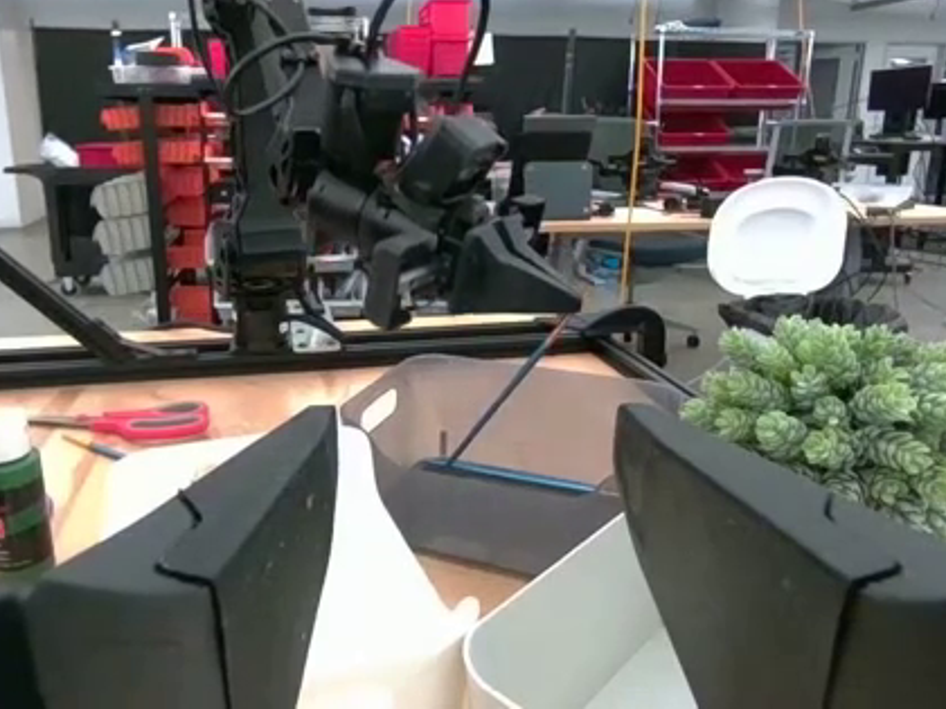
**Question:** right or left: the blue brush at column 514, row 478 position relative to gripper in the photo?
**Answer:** Right.

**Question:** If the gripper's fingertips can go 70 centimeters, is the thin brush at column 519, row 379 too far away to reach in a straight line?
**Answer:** No.

